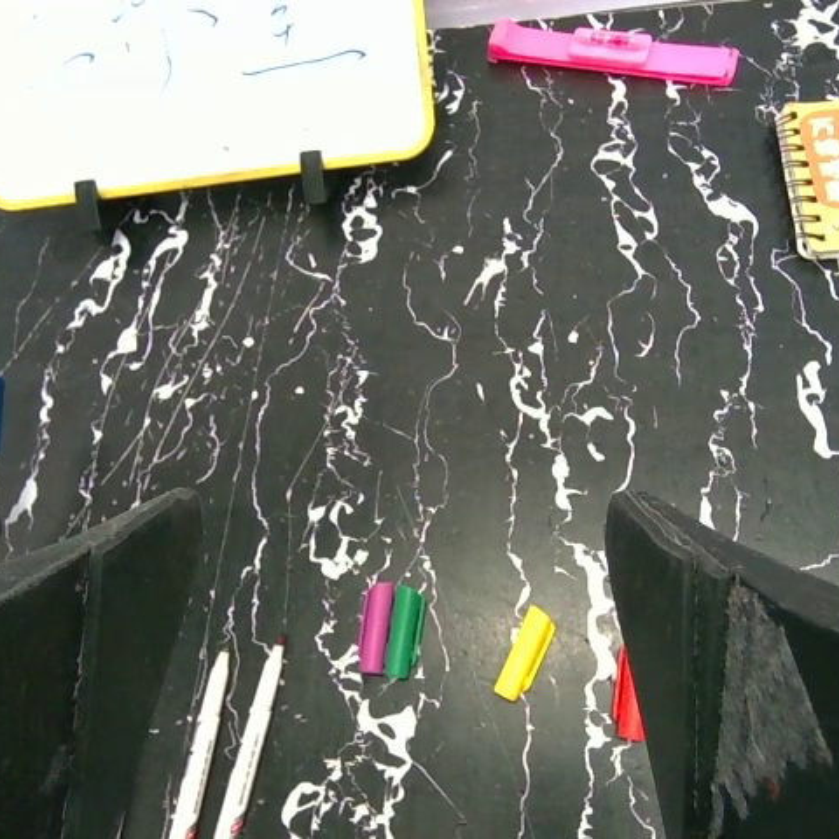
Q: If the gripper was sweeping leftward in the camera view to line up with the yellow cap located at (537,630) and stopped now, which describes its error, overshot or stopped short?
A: overshot
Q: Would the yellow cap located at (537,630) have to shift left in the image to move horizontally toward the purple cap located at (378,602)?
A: yes
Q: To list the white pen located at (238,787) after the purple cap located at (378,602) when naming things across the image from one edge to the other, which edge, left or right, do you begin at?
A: right
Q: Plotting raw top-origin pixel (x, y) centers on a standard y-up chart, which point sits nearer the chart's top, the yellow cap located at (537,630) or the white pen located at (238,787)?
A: the white pen
